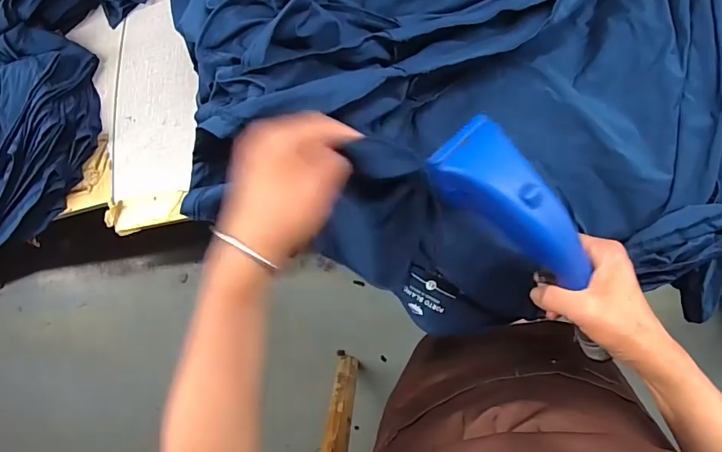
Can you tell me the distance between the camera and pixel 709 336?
113.2 cm

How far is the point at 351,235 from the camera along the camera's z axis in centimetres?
39.4

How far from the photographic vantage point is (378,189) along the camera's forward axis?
38.5cm

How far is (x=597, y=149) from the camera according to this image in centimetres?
41.0

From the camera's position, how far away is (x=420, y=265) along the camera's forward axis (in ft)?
1.401

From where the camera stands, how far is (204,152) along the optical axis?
15.44 inches

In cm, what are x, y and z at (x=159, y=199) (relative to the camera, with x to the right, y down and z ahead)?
(-27.7, -3.9, 60.7)

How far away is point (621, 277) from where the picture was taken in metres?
0.312

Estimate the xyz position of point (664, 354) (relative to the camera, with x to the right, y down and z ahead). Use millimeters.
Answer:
(225, 96, 296)

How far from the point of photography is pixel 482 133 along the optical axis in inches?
12.67

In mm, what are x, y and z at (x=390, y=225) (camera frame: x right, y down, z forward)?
(25, -1, 402)

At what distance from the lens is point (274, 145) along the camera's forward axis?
322 millimetres
